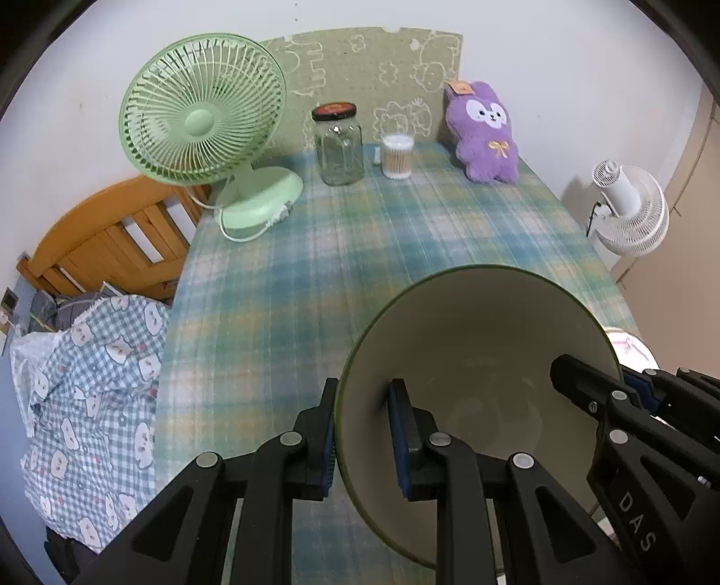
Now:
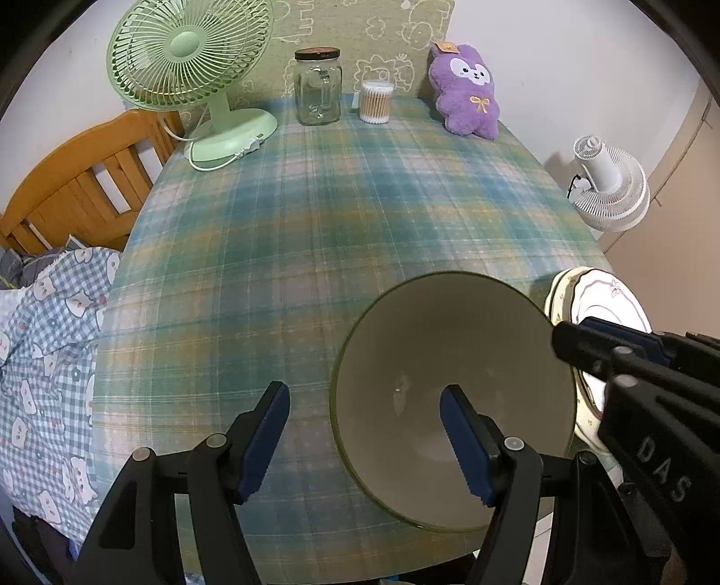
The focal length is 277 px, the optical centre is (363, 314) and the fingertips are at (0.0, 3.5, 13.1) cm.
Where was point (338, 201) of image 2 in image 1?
[370, 280]
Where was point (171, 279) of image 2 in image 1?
[221, 360]
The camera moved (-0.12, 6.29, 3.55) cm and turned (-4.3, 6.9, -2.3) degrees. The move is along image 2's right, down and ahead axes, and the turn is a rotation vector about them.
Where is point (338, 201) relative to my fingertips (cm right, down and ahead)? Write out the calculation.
In image 1: (370, 280)
Lens distortion: too large to triangulate
Depth by eye ≈ 30.0 cm
Right of the camera ≈ -2.8 cm
Down from the camera ≈ -12.9 cm
From the fingertips = (right, down, depth) - fingertips = (-2.8, -12.9, 30.0) - (0.0, 3.5, 13.1) = (-2.8, -16.4, 16.9) cm
If I closed now, would that point be between the fingertips? no
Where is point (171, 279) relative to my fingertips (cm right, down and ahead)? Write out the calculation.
In image 1: (221, 360)
Lens distortion: too large to triangulate
Depth by eye ≈ 24.1 cm
Right of the camera ≈ -20.3 cm
Down from the camera ≈ -3.7 cm
From the fingertips = (right, down, depth) - fingertips = (-20.3, -3.7, 24.1) - (0.0, 3.5, 13.1) = (-20.3, -7.2, 11.0) cm
If I closed now, would that point be between the fingertips? no
